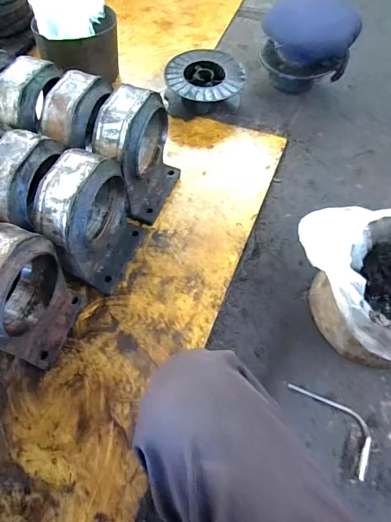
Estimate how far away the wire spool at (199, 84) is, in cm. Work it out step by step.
Edges: (164, 79), (245, 79)
Real span ≈ 28.0 cm
Span in pixels = 245 - 164 = 81 px
Focal length ≈ 360 px
Distance = focal length × real span / span in pixels = 360 × 28.0 / 81 = 124.4 cm
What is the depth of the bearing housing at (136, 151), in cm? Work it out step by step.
Edges: (120, 85), (149, 225)
Real span ≈ 37.3 cm
Span in pixels = √((149 - 120)² + (225 - 85)²) = 143 px
Distance = focal length × real span / span in pixels = 360 × 37.3 / 143 = 93.9 cm
